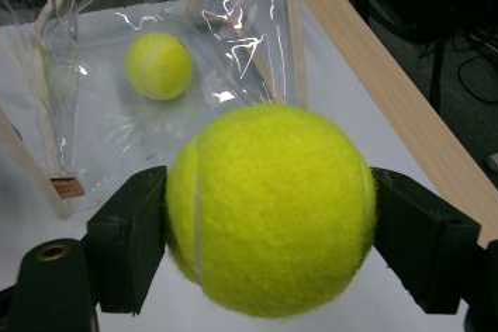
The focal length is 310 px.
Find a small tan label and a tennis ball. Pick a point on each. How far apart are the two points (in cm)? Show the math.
Small tan label: at (66, 184), depth ≈ 23.6 cm
Tennis ball: at (158, 61), depth ≈ 28.9 cm
Gap across the image ≈ 12.8 cm
Depth gap = 28.9 − 23.6 = 5.3 cm
Straight-line distance = √(gap across the image² + depth gap²) = √(12.8² + 5.3²) = 13.9 cm
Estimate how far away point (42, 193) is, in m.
0.231
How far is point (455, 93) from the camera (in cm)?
132.0
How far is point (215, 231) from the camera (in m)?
0.074
